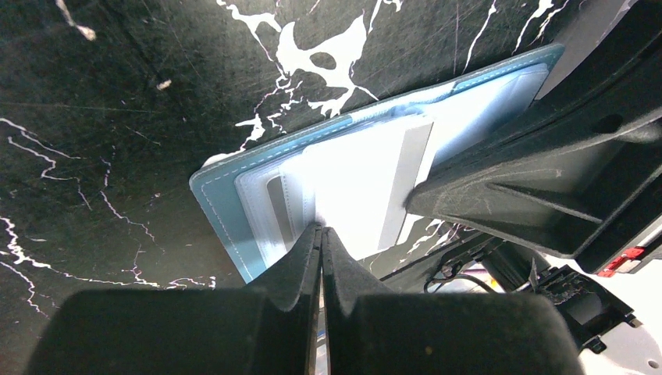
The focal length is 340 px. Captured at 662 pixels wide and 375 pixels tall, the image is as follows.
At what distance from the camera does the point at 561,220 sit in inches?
6.16

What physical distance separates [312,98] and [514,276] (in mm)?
386

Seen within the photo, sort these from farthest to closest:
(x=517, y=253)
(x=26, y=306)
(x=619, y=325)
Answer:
1. (x=517, y=253)
2. (x=619, y=325)
3. (x=26, y=306)

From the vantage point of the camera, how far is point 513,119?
149mm

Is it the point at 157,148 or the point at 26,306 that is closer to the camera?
the point at 157,148

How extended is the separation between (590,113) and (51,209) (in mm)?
183

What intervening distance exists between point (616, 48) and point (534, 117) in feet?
0.123

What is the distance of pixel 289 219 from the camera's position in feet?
0.461

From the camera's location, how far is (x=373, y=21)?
94mm

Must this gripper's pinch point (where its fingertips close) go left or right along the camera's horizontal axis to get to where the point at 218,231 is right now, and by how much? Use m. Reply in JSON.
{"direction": "left", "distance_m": 0.038}

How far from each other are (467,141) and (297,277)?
11.4 centimetres

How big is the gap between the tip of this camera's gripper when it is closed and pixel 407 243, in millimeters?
145

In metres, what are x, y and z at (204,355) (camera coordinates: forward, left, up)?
(0.030, 0.011, -0.014)

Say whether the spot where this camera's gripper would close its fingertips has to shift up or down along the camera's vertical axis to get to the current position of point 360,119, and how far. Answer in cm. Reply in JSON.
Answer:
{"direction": "up", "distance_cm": 4.3}

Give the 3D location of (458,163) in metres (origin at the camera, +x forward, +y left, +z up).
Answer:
(0.151, -0.060, 0.012)

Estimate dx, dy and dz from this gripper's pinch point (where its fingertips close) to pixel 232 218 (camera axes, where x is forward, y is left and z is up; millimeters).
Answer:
(-24, 32, 8)

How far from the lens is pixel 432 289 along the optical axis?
0.437m

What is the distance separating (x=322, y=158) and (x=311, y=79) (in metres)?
0.031

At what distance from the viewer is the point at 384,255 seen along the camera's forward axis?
268 mm

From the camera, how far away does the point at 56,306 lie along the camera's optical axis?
0.394 feet

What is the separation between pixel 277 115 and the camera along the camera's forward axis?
10.4 centimetres

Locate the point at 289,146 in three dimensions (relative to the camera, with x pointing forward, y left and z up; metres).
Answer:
(0.112, 0.012, 0.015)

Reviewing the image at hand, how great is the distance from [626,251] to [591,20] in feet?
0.338

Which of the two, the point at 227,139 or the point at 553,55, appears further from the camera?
the point at 553,55

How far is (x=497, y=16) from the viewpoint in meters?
0.118

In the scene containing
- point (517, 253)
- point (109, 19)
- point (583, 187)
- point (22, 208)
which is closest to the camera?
point (109, 19)

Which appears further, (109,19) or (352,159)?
(352,159)
